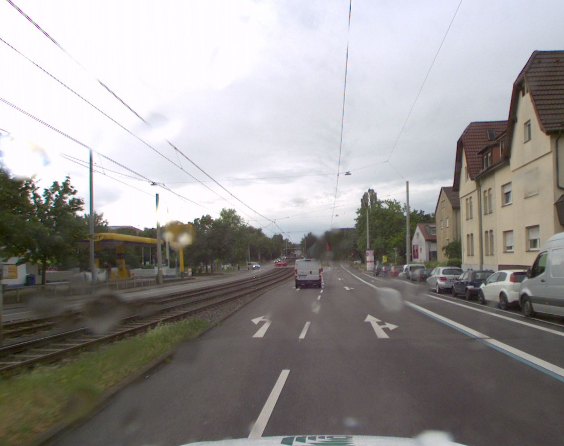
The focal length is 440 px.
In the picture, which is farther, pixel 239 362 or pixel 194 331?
pixel 194 331

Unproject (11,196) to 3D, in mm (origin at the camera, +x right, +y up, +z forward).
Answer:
(-15242, 1313, 26335)

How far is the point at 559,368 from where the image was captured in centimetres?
614

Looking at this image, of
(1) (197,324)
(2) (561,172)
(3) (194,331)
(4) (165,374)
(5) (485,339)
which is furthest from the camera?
(2) (561,172)

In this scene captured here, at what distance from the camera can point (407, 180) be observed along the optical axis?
52.3 meters

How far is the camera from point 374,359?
7.10m

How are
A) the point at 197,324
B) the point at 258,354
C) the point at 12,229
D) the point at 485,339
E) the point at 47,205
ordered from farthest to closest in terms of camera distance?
the point at 47,205, the point at 12,229, the point at 197,324, the point at 485,339, the point at 258,354

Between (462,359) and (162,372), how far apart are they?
4842mm

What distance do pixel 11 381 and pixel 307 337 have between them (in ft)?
18.7

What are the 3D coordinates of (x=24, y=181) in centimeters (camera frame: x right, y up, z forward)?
(-1548, 232, 2813)

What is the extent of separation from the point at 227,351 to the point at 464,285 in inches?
637

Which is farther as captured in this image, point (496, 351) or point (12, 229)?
point (12, 229)

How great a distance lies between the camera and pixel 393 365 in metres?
6.73

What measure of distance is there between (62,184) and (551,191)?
106ft

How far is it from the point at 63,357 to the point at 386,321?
26.5 ft

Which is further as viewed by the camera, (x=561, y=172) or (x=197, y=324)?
(x=561, y=172)

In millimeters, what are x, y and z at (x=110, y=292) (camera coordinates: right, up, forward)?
(-14937, -6184, 39415)

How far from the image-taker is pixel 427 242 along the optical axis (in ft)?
255

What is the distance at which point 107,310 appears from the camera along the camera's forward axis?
1956 cm

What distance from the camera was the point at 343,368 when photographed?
21.4ft

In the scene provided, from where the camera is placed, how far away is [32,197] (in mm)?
33485

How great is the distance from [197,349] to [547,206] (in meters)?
21.8

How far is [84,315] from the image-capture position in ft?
58.1
